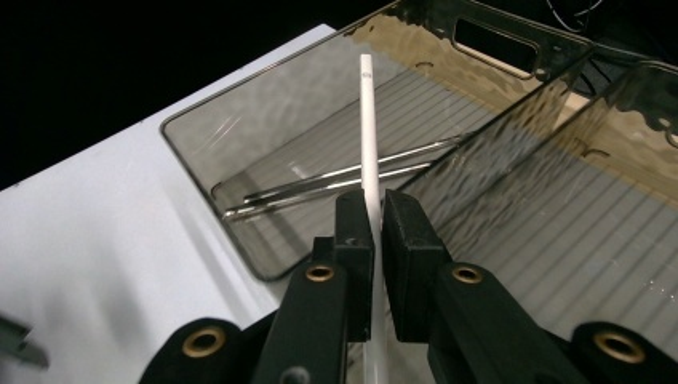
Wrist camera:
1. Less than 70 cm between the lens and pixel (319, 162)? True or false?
True.
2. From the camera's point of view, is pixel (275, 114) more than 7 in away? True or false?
True.
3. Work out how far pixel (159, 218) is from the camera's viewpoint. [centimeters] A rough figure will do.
About 29 cm.
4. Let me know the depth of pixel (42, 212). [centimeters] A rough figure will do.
About 31 cm.
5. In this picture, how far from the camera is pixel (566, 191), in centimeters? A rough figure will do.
About 25 cm.
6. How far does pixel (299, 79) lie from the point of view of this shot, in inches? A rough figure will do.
About 11 in.
